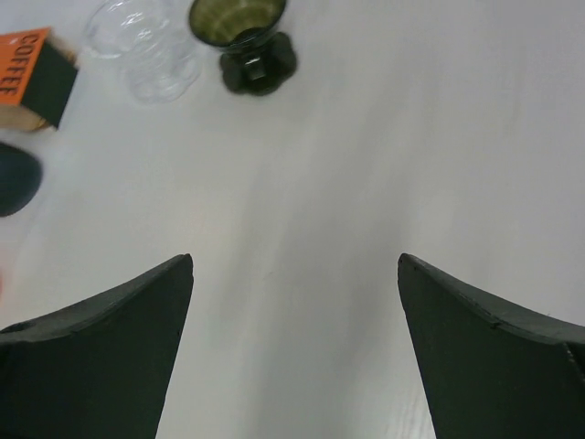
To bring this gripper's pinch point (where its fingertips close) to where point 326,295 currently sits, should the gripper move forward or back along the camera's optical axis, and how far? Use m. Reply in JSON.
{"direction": "forward", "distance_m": 0.163}

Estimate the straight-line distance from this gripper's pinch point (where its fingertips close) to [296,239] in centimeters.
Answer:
18.8

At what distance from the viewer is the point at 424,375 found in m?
0.12

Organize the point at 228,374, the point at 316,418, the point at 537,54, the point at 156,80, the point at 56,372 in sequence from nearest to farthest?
the point at 56,372, the point at 316,418, the point at 228,374, the point at 537,54, the point at 156,80

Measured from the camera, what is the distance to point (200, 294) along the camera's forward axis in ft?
1.10

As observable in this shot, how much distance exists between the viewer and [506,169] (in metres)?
0.32

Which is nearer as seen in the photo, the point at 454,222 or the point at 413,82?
the point at 454,222

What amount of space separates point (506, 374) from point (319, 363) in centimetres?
23.8

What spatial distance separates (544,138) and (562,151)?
0.02 meters

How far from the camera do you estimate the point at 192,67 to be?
1.475 feet

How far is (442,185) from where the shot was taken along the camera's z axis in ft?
1.08

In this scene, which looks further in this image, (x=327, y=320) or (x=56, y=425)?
(x=327, y=320)

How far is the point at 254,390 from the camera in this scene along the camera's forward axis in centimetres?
29.6

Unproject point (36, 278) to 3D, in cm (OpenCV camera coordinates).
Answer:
(-27.9, 6.1, 37.9)

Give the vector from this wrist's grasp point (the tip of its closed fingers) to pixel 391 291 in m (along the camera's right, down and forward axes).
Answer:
(0.082, 0.042, 0.154)

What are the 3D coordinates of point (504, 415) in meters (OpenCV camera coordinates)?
(0.044, 0.041, 0.075)

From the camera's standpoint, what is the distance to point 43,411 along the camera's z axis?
6.4 centimetres

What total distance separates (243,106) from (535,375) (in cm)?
39.5

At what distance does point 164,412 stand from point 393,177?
293 mm

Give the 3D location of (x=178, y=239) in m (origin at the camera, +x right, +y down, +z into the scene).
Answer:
(-0.120, 0.018, 0.362)

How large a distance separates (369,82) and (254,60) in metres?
0.13

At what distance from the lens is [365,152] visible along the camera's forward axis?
0.36m

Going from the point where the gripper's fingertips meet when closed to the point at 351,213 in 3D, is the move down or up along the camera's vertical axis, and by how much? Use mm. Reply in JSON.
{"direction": "up", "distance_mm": 25}

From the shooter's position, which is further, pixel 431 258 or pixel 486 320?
pixel 431 258

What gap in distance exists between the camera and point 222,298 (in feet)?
1.08

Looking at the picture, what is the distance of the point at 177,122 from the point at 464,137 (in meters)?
0.32

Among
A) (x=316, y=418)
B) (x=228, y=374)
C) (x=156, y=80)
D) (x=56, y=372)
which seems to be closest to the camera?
(x=56, y=372)
